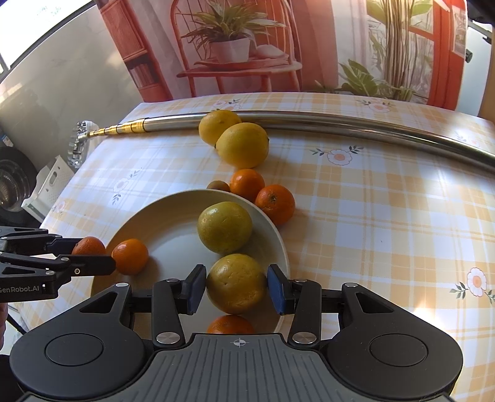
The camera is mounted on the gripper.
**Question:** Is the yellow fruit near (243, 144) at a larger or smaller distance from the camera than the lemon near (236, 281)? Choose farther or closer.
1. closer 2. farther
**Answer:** 2

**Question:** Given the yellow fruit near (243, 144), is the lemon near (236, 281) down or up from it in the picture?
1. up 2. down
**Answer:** 2

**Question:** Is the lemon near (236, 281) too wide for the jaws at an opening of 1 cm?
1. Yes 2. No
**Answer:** 1

